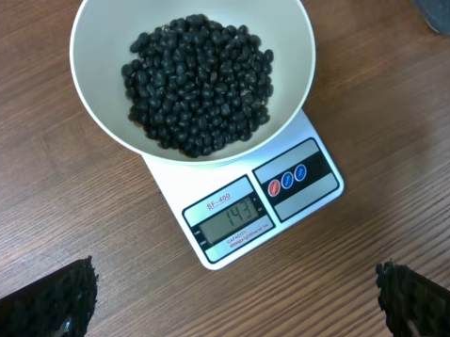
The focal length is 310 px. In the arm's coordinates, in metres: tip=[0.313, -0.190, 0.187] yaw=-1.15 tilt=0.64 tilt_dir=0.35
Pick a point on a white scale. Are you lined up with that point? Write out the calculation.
White scale: pixel (238, 201)
Spot straight below the gripper: (232, 245)
Error right in the image ≈ 0.004 m
Error up in the image ≈ 0.039 m
Image right, in the arm's axes = (cos(yaw), sin(yaw)) = (cos(-1.15), sin(-1.15)) = (0.408, -0.913)
Image up, in the arm's axes = (-sin(yaw), cos(yaw)) = (0.913, 0.408)
Move = error right * image right + error up * image up = 0.004 * (0.408, -0.913) + 0.039 * (0.913, 0.408) = (0.037, 0.012) m
Target = tip + move = (0.313, -0.190) + (0.037, 0.012) = (0.350, -0.178) m
Length of the move = sqrt(0.037^2 + 0.012^2) = 0.039 m
Lined up (within 0.02 m)? 0.039 >= 0.02, so no
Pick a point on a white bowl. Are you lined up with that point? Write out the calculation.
White bowl: pixel (110, 20)
Spot straight below the gripper: (232, 245)
Error right in the image ≈ -0.098 m
Error up in the image ≈ 0.171 m
Image right, in the arm's axes = (cos(yaw), sin(yaw)) = (cos(-1.15), sin(-1.15)) = (0.408, -0.913)
Image up, in the arm's axes = (-sin(yaw), cos(yaw)) = (0.913, 0.408)
Move = error right * image right + error up * image up = -0.098 * (0.408, -0.913) + 0.171 * (0.913, 0.408) = (0.116, 0.159) m
Target = tip + move = (0.313, -0.190) + (0.116, 0.159) = (0.429, -0.031) m
Length of the move = sqrt(0.116^2 + 0.159^2) = 0.197 m
Lined up (within 0.02 m)? 0.197 >= 0.02, so no
